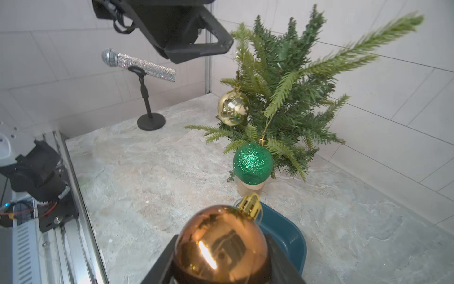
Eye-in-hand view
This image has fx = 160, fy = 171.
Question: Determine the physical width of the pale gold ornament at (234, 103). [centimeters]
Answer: Close to 5.3 centimeters.

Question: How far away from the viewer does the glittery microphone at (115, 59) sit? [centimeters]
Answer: 51.8 centimeters, roughly.

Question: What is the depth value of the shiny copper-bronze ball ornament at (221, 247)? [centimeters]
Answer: Roughly 7.0 centimeters from the viewpoint.

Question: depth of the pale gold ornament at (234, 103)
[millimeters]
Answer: Approximately 264 millimeters.

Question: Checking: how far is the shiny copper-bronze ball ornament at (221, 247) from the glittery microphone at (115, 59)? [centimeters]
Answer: ~64.6 centimeters

